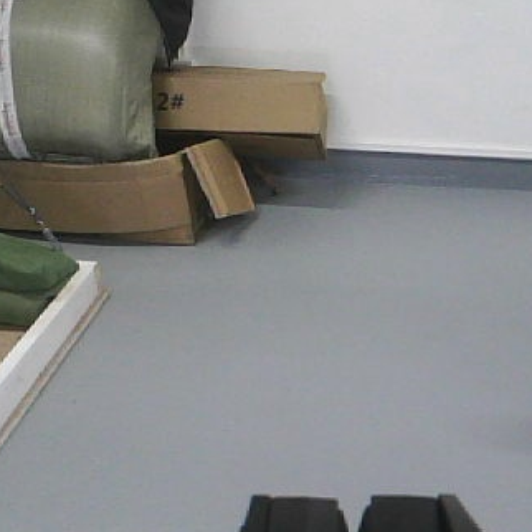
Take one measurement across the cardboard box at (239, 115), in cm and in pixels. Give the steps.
True span ≈ 25.5 cm
Opposite edges: (238, 152), (242, 68)
Span in the image = √((242 − 238)² + (152 − 68)²) = 84 px
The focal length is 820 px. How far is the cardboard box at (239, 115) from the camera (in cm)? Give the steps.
Distance from the camera = focal length × true span / span in the image = 820 × 25.5 / 84 = 248.9 cm
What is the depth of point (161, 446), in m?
1.577
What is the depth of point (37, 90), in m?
2.111
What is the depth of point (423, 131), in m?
2.680
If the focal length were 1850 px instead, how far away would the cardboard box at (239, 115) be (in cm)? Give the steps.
Distance from the camera = focal length × true span / span in the image = 1850 × 25.5 / 84 = 561.6 cm
